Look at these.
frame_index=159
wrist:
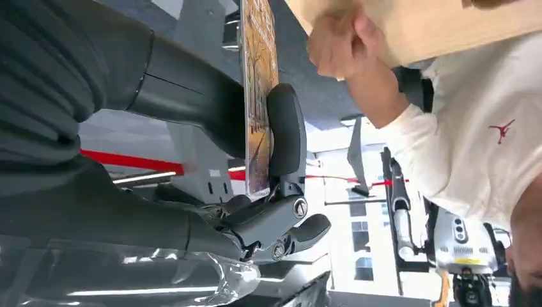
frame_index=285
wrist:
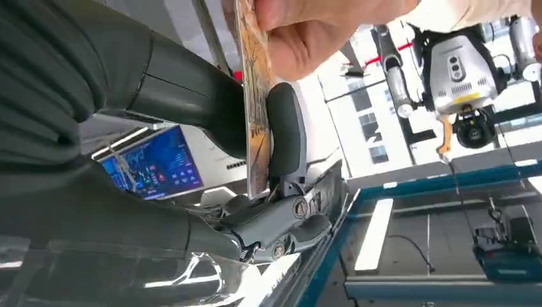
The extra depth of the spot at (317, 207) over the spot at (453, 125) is 140 cm.
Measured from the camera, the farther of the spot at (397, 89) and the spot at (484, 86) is the spot at (397, 89).
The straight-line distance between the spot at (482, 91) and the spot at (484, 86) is 3 cm.
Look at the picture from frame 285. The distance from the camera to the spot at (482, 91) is 137 cm.
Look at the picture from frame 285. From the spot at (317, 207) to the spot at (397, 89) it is 168 cm.
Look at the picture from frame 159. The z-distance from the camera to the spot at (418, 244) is 169 cm.
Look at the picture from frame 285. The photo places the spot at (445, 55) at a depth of 142 cm.
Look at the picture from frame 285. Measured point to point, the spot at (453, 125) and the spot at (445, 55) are 40 cm apart.
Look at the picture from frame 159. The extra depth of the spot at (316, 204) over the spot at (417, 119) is 478 cm.
